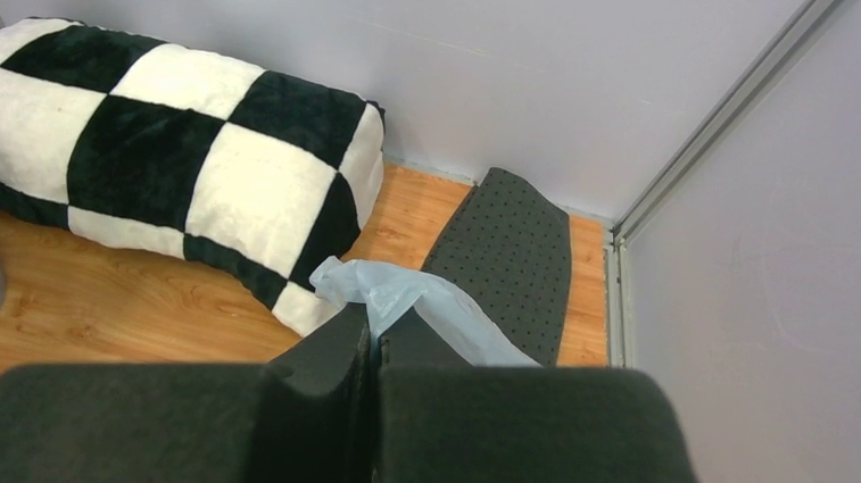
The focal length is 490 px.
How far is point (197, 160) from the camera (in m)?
0.581
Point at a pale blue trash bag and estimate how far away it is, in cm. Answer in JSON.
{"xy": [359, 283], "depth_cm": 12.2}
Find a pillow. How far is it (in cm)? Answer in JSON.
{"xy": [148, 146], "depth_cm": 57.6}
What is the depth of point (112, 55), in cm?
63.1
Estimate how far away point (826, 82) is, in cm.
52.1
